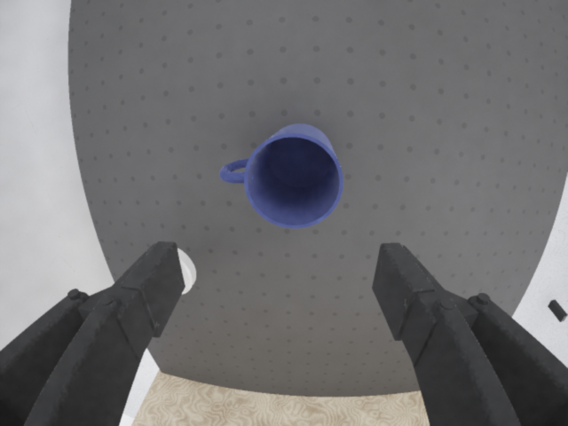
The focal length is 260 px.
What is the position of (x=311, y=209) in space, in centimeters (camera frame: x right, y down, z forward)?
(2.6, -0.4, 24.6)

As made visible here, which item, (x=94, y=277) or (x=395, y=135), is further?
(x=94, y=277)

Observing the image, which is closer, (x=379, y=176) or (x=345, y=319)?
(x=379, y=176)

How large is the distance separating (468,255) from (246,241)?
0.343 meters

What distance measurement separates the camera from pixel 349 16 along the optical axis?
231mm

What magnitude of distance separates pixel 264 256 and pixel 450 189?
27.6 cm

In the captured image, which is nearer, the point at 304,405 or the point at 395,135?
the point at 395,135

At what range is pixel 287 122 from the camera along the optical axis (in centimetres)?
29.2

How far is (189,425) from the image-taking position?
1.437 ft

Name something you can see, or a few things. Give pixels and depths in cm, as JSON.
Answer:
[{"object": "mug", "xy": [290, 177], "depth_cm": 31.4}]

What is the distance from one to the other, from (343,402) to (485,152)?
603mm

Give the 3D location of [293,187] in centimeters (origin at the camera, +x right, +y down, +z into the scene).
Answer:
(1.1, -3.1, 31.5)

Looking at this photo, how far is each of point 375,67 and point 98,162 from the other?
1.380 ft

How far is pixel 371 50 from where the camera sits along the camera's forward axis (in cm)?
24.5

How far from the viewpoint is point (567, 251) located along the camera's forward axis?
1.034 metres

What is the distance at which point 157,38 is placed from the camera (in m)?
0.258

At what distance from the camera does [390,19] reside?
0.225 m

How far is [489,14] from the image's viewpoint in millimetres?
192
